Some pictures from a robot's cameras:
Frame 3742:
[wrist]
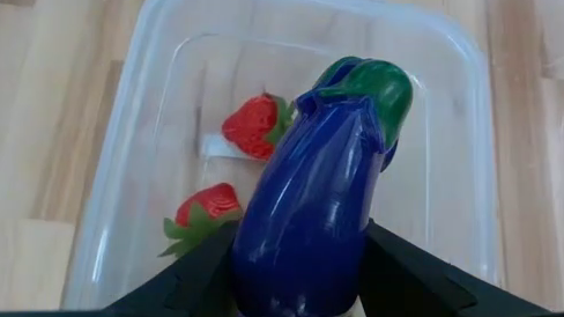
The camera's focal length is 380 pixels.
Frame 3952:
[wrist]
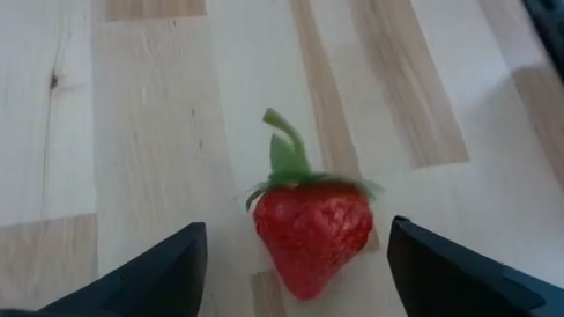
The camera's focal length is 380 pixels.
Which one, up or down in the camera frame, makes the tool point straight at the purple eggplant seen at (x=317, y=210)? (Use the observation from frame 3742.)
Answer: Up
